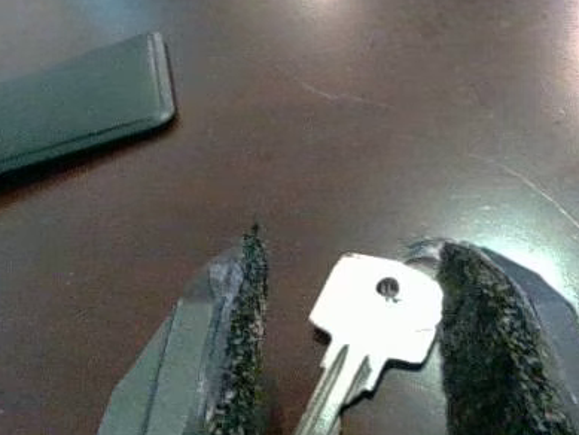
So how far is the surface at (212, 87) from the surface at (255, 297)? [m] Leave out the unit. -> 0.125
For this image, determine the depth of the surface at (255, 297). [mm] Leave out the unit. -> 100
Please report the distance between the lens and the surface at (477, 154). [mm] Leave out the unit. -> 153
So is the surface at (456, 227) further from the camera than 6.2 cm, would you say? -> yes
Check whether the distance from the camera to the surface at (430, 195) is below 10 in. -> yes
